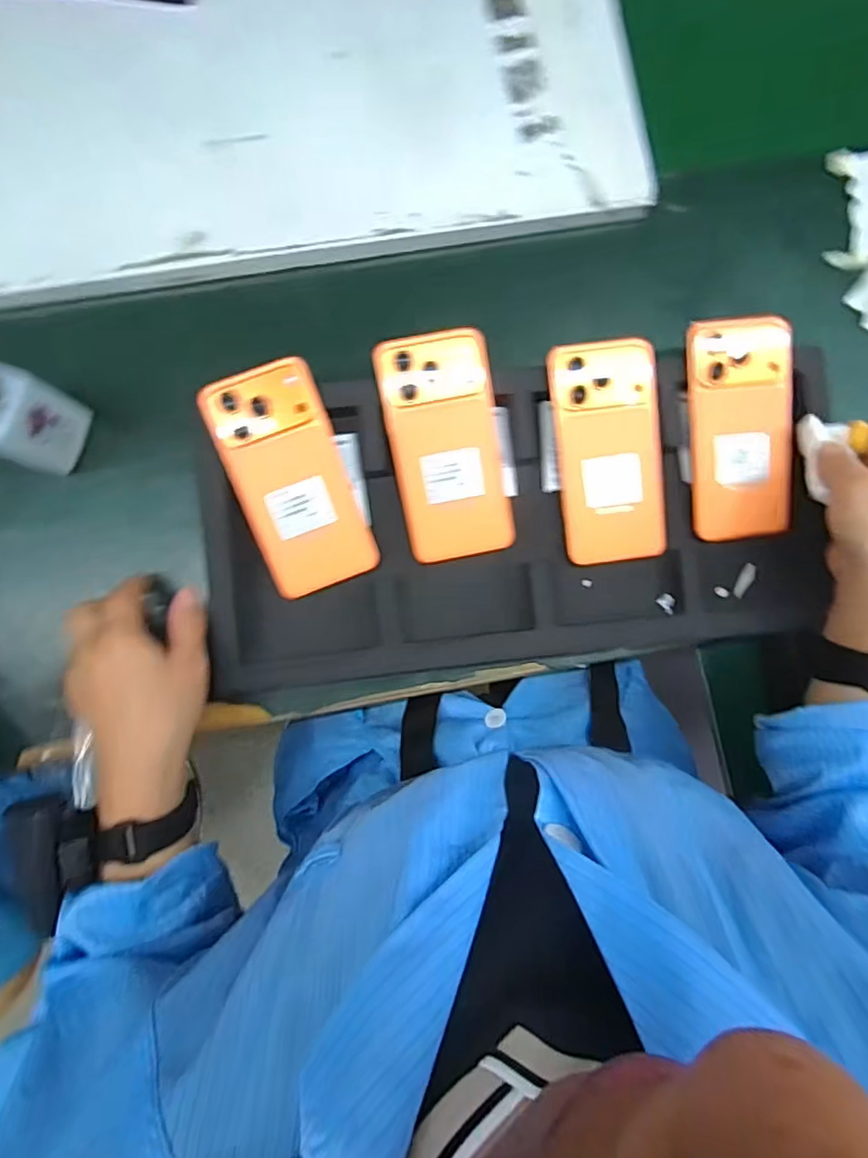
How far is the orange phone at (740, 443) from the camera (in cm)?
44.5
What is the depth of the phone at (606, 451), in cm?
43.8
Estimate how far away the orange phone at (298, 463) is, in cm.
42.1
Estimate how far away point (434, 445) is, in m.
0.425
